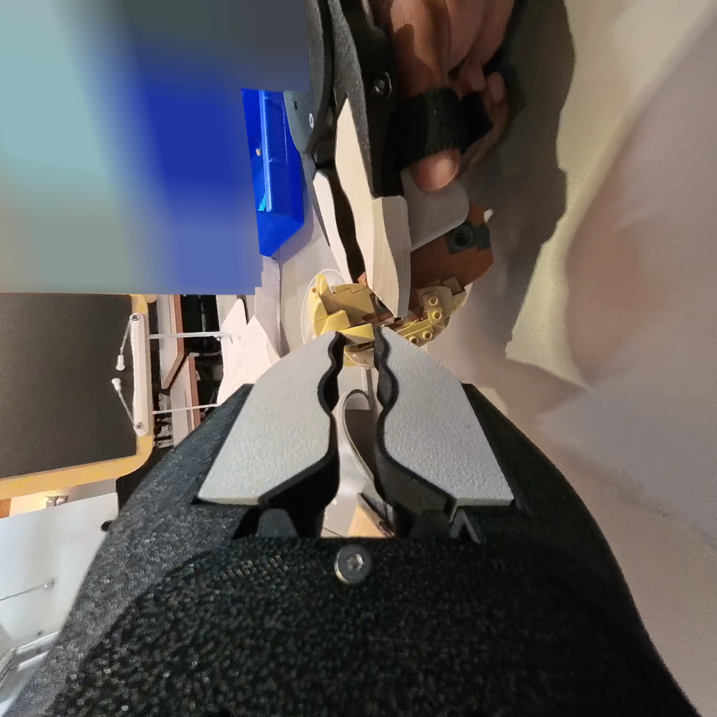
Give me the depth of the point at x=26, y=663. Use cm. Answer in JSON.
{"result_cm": 459.4}
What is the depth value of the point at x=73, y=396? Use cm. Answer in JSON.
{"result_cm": 48.8}
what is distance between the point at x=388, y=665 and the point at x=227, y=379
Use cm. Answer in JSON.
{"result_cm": 49.3}
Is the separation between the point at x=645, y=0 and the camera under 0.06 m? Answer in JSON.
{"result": false}
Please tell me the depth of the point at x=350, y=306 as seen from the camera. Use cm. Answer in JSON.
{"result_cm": 15.5}
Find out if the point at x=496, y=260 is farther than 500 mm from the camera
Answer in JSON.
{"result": false}
